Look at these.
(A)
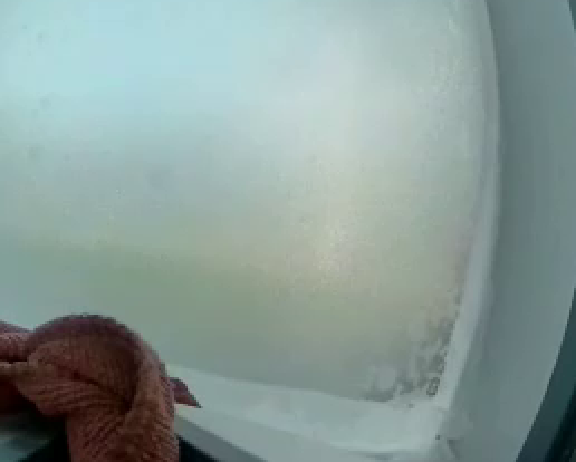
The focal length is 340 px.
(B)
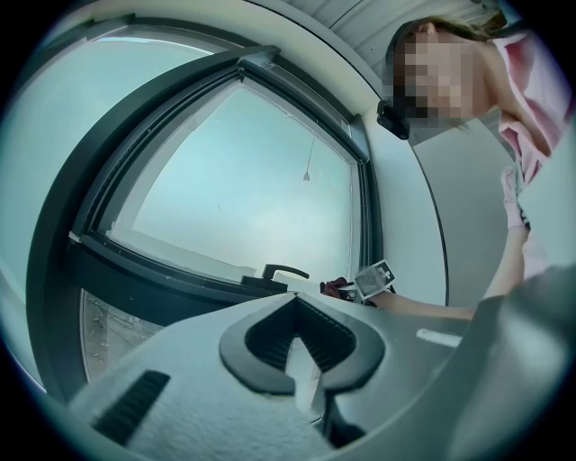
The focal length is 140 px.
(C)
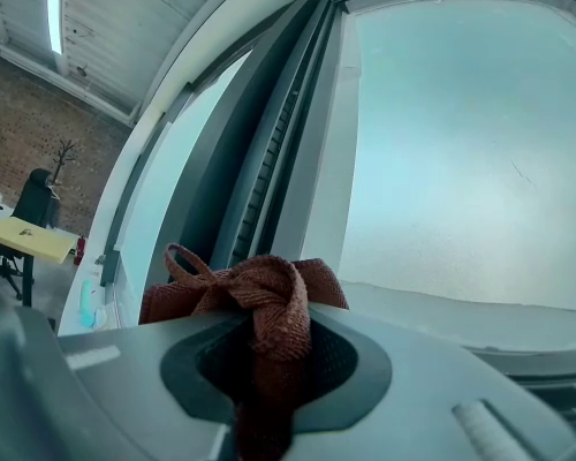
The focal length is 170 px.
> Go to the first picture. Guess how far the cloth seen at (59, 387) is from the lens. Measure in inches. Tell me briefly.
Around 2.4 inches.
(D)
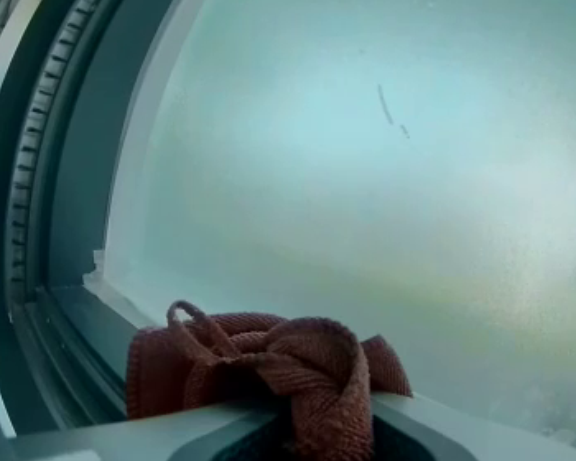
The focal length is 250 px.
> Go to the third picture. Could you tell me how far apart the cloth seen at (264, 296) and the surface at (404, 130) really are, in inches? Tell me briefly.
8.8 inches or so.
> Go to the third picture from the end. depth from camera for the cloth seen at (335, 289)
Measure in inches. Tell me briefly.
I'd estimate 15.0 inches.
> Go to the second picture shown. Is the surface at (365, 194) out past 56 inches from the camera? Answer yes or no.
no
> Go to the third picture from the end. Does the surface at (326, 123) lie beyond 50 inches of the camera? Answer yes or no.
no
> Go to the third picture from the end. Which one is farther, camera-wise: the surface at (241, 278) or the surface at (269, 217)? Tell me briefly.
That would be the surface at (269, 217).
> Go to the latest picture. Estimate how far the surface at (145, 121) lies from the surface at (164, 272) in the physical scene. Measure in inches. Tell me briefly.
Roughly 5.0 inches.
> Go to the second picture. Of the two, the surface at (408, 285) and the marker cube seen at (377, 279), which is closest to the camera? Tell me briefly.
The marker cube seen at (377, 279) is nearer.
